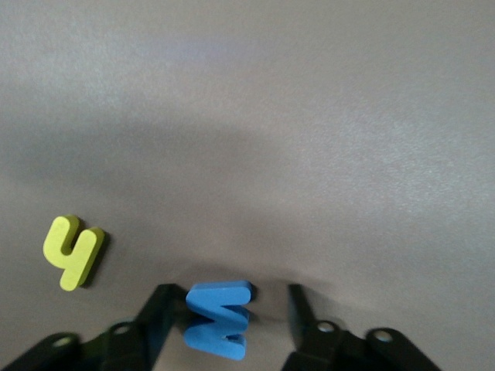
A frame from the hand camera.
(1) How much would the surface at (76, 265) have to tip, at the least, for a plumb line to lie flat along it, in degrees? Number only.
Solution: 89
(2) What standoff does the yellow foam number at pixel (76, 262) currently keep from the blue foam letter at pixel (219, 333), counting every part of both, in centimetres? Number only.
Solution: 4.8
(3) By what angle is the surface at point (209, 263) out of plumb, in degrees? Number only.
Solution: 90
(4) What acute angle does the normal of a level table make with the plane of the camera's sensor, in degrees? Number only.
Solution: 85
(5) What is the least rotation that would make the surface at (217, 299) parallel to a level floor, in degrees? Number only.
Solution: 3
